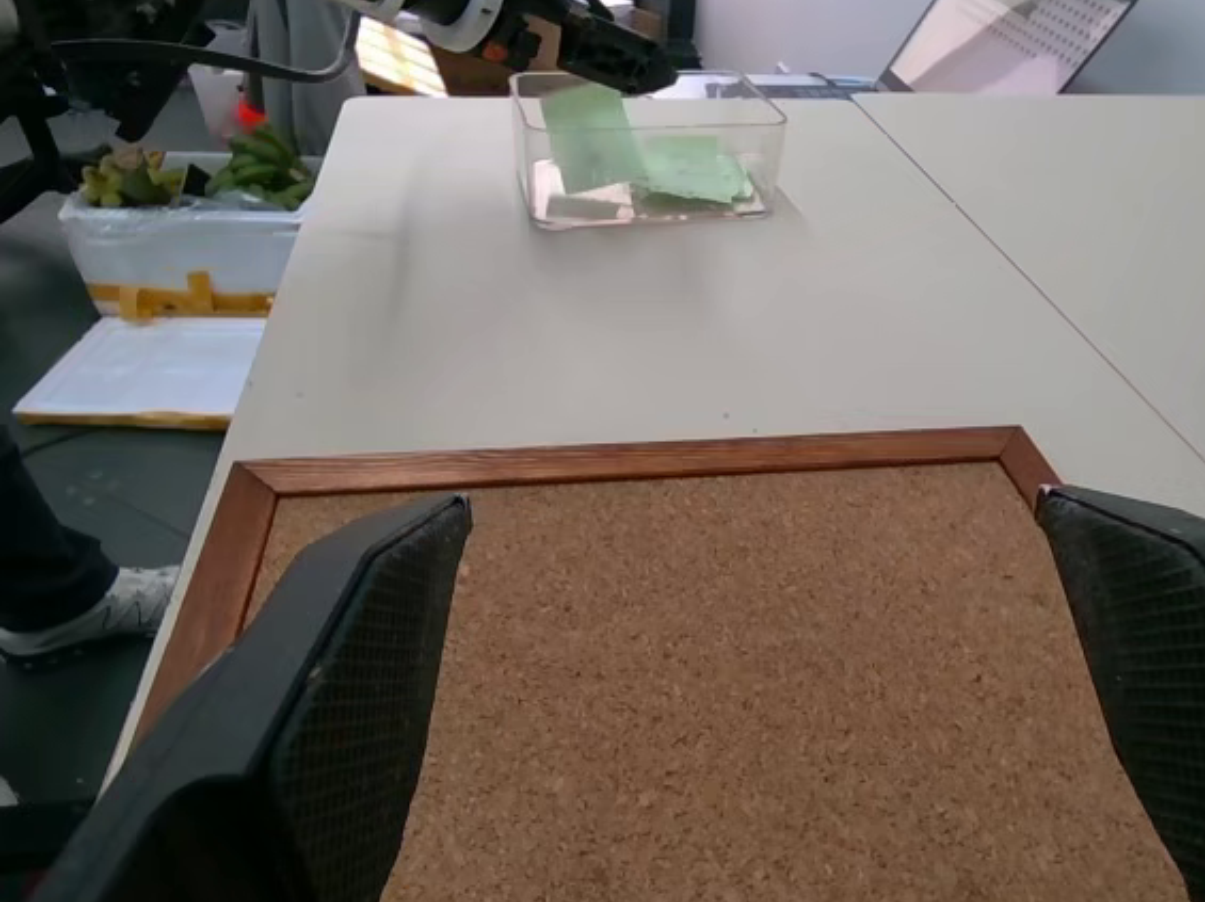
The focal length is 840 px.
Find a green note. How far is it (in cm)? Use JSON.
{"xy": [593, 152], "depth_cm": 45.4}
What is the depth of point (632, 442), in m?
0.31
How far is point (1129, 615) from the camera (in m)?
0.08
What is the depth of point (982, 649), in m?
0.25
